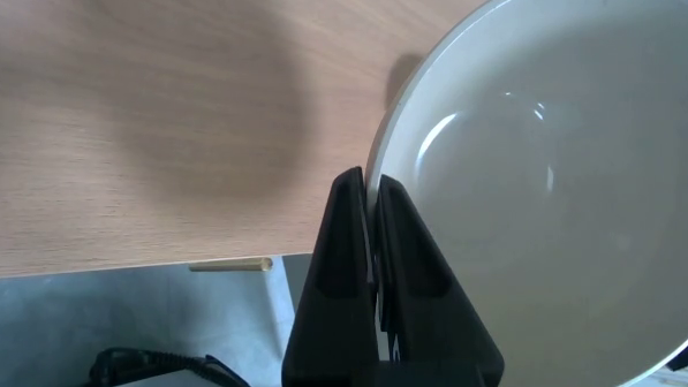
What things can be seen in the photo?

A pale glossy bowl, black gripper fingers, a wooden surface, a brass-coloured rod, a black cable and a grey floor.

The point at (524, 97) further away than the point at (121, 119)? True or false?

true

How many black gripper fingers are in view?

Two

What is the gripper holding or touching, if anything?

The rim of a white bowl

